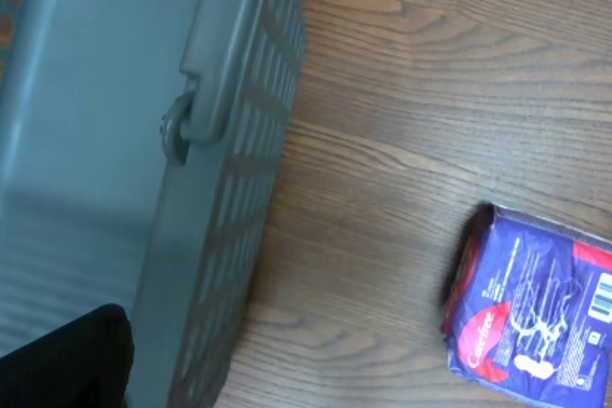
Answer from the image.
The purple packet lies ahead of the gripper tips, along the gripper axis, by 0.205 meters.
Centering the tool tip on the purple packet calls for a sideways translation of 0.126 meters to the right.
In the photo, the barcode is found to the right of the gripper.
